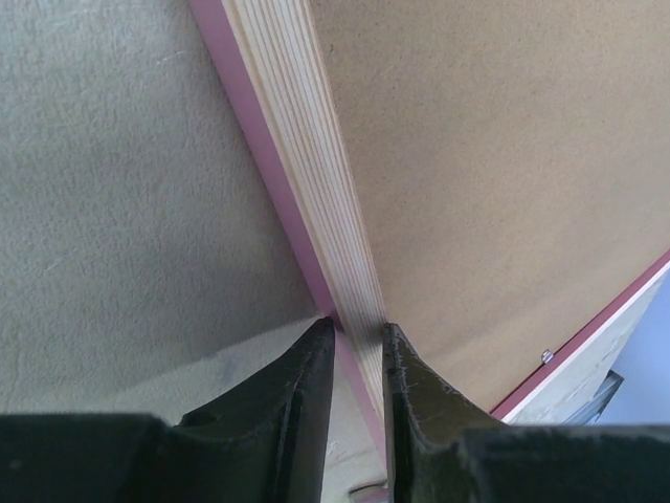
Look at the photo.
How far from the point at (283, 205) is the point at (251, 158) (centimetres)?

1.4 centimetres.

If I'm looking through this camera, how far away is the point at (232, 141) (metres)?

0.106 metres.

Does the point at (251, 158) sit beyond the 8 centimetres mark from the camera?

Yes.

